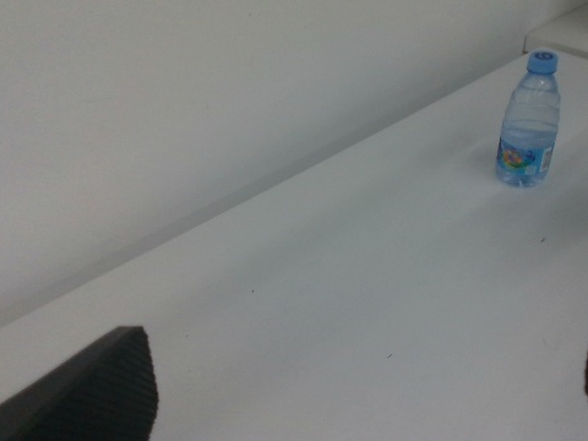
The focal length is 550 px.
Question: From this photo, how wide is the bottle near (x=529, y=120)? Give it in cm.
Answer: 6.2 cm

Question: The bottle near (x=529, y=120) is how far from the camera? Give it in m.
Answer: 0.648 m

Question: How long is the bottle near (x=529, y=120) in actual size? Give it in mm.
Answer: 157 mm

